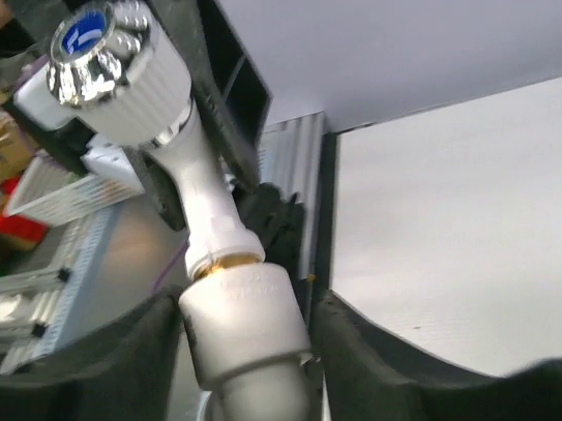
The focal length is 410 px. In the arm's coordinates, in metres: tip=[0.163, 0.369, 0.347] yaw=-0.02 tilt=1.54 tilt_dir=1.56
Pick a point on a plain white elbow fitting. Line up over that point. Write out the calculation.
Plain white elbow fitting: at (247, 383)
Going straight down, the gripper lands at: (247, 296)
Error right in the picture ≈ 0.007 m
Error up in the picture ≈ -0.037 m
Picture right, in the arm's axes = (cos(yaw), sin(yaw)) = (cos(-0.02), sin(-0.02)) = (1.000, -0.020)
Picture up, in the arm's axes = (-sin(yaw), cos(yaw)) = (0.020, 1.000)
Move = error right × picture right + error up × picture up = 0.007 × (1.000, -0.020) + (-0.037) × (0.020, 1.000) = (0.006, -0.037) m
Goal = tip + move = (0.163, 0.369) + (0.006, -0.037) = (0.169, 0.332) m
Distance to move = √(0.006² + (-0.037)²) = 0.037 m
Lined up already (within 0.02 m)? 0.037 ≥ 0.02, so no
